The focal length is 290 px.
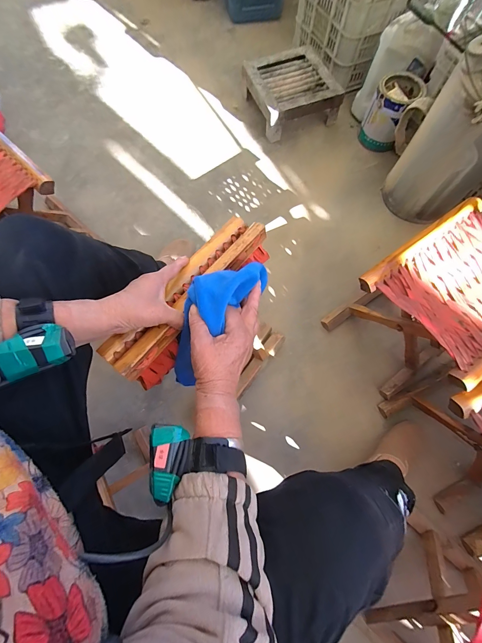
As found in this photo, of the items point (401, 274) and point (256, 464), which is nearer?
point (401, 274)

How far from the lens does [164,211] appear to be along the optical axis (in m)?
0.919

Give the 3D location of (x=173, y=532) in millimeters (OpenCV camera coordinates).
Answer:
(-61, 190, 258)

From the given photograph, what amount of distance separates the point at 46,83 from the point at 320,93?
40.77 inches

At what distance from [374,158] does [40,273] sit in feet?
3.496

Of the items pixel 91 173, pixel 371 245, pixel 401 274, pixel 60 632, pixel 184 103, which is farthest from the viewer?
pixel 184 103

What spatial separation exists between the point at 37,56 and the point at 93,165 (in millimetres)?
602

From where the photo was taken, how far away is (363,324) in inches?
31.51

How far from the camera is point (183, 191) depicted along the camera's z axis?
37.25 inches

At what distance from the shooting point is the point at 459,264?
54.8 centimetres

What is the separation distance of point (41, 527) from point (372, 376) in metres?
0.741

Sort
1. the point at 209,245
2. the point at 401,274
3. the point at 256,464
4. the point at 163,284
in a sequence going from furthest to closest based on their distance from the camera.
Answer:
the point at 256,464 > the point at 401,274 > the point at 209,245 > the point at 163,284

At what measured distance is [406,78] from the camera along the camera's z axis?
890 millimetres

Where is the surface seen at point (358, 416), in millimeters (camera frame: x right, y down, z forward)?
(295, 238, 720)

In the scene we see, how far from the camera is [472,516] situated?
0.667 meters

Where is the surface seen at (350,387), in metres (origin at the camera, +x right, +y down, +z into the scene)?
(0.283, 0.172, 0.744)

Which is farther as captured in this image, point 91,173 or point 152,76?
point 152,76

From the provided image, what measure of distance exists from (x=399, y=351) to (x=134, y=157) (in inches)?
41.11

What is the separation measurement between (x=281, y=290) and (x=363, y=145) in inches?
24.49

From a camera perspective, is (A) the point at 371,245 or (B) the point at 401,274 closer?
(B) the point at 401,274

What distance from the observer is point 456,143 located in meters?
0.665

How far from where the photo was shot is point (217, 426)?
1.018ft

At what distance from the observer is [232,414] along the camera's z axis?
0.328 meters
